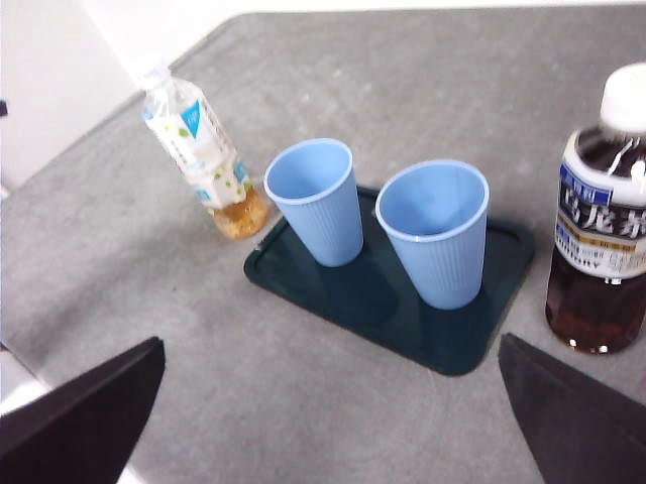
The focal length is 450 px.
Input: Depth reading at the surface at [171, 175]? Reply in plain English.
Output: Looks like 67.7cm.
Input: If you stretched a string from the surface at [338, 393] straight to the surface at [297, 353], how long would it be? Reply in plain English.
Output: Straight line: 5.8cm.
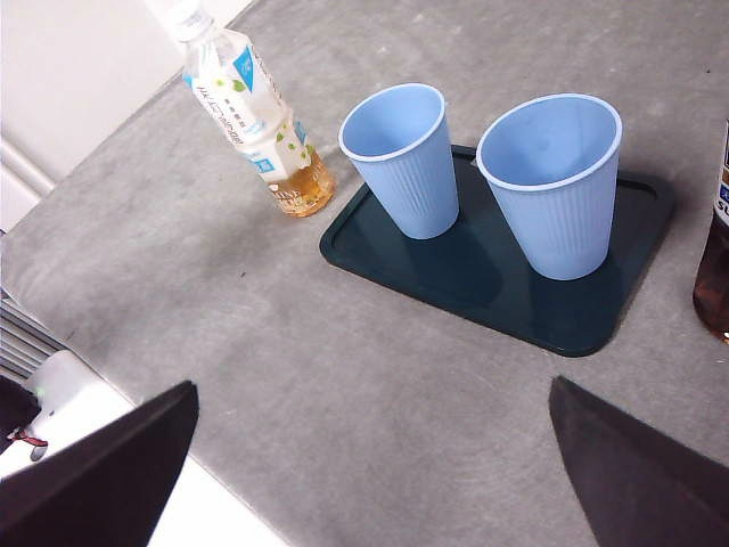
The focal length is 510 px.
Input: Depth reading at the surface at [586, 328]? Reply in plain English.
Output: Looks like 34.3cm.
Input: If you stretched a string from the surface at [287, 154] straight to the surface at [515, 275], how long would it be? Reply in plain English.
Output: Straight line: 23.2cm.
